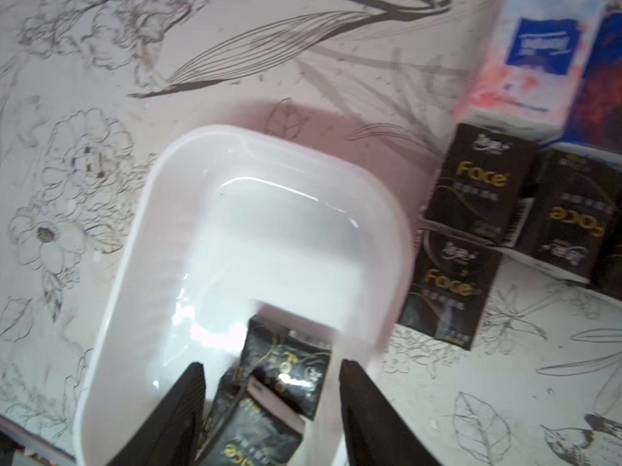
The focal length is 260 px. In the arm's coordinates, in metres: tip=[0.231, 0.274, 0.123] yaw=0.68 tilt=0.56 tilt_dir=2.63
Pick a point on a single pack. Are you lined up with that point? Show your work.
Single pack: at (445, 290)
Spot straight below the gripper: (307, 305)
Gap right in the image ≈ 0.091 m
Gap up in the image ≈ 0.019 m
Image right, in the arm's axes = (cos(yaw), sin(yaw)) = (cos(0.68), sin(0.68)) = (0.778, 0.629)
Image up, in the arm's axes = (-sin(yaw), cos(yaw)) = (-0.629, 0.778)
Move = gap right × image right + gap up × image up = 0.091 × (0.778, 0.629) + 0.019 × (-0.629, 0.778) = (0.059, 0.072) m
New position = tip + move = (0.231, 0.274) + (0.059, 0.072) = (0.290, 0.346) m
Distance to move = √(0.059² + 0.072²) = 0.093 m
Lined up (within 0.02 m)? 0.093 ≥ 0.02, so no
